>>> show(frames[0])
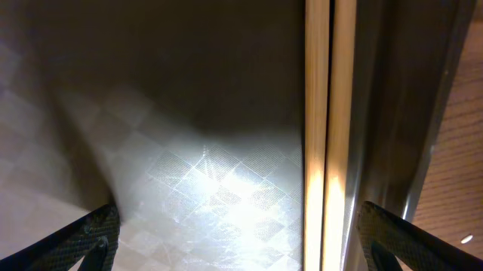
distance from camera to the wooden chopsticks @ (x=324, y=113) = 0.09 m
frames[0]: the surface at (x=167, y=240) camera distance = 0.11 m
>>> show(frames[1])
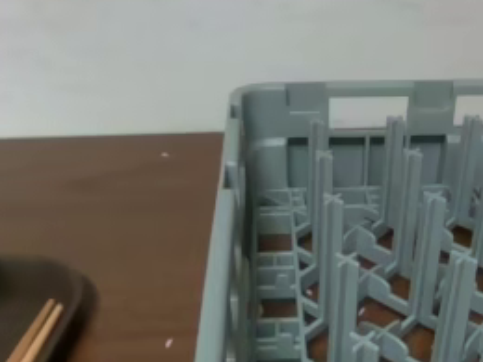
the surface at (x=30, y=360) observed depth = 0.32 m
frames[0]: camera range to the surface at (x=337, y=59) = 0.08 m
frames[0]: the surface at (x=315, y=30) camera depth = 0.08 m
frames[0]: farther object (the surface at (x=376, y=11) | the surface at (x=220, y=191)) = the surface at (x=220, y=191)
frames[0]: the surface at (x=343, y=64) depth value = 0.08 m
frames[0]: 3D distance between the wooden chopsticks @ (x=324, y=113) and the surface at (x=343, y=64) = 0.02 m
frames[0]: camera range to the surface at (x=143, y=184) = 0.10 m
